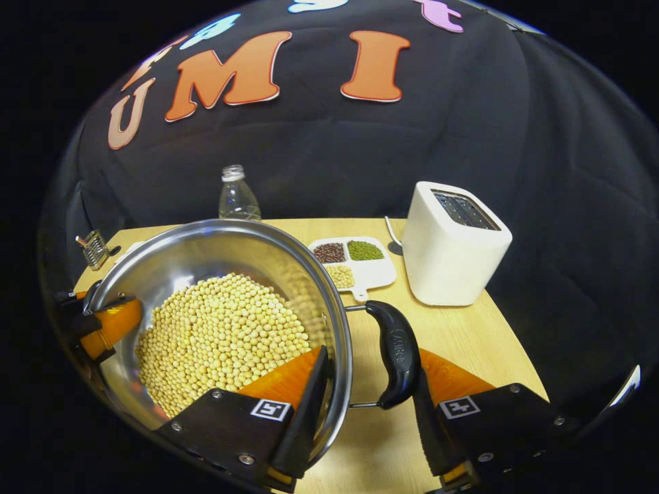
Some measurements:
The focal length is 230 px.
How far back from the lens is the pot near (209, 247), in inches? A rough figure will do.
8 in.
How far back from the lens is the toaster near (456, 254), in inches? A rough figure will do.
9 in.
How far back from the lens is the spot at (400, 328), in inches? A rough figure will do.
4 in.
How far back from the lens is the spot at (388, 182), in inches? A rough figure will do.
22 in.
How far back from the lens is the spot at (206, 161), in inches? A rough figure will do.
21 in.
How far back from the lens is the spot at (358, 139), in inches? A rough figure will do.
20 in.
